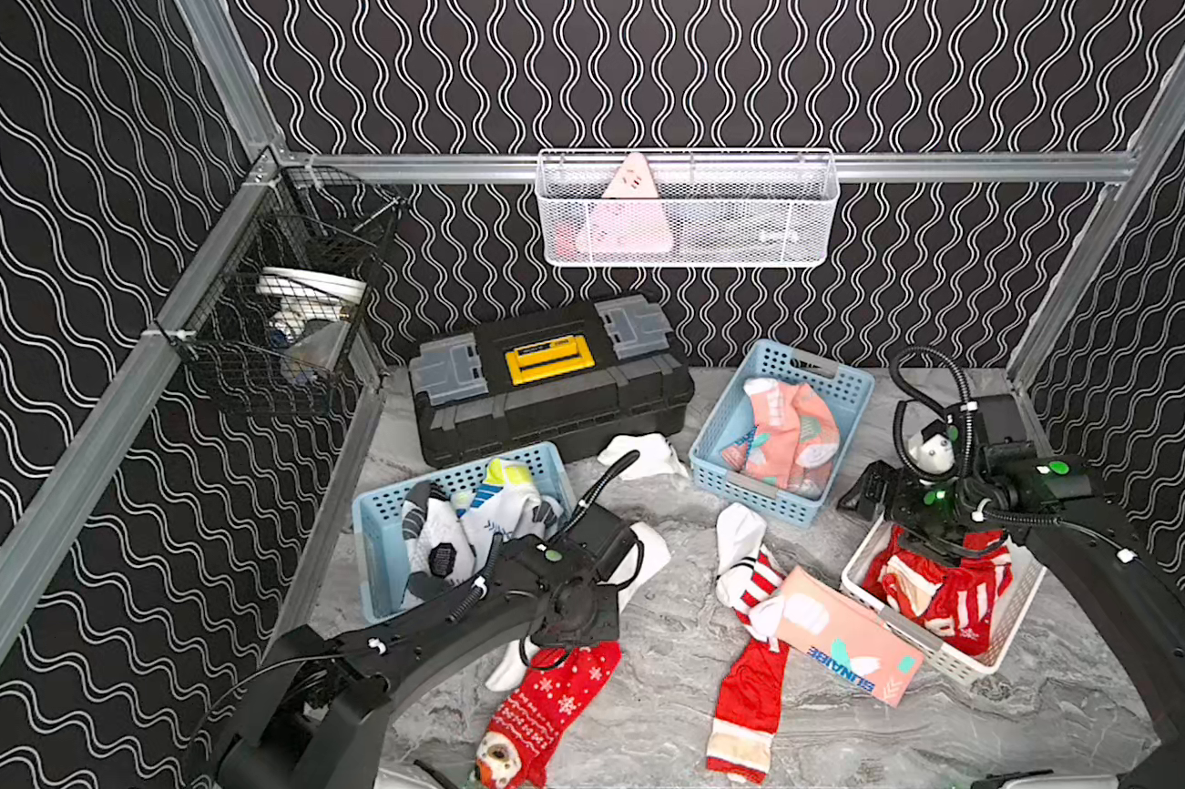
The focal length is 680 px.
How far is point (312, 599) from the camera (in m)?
0.974
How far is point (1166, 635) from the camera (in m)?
0.460
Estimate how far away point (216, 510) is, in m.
0.847
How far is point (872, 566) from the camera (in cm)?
96.7
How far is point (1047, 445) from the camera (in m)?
1.194
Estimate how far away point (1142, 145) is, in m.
0.918
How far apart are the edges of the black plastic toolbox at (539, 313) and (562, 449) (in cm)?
21.1
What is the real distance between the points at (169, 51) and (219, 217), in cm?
17.9
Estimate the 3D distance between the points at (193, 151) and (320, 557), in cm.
56.8
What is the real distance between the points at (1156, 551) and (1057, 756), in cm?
31.7
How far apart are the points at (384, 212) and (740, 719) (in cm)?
82.9
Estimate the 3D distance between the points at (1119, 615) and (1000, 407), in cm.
21.9
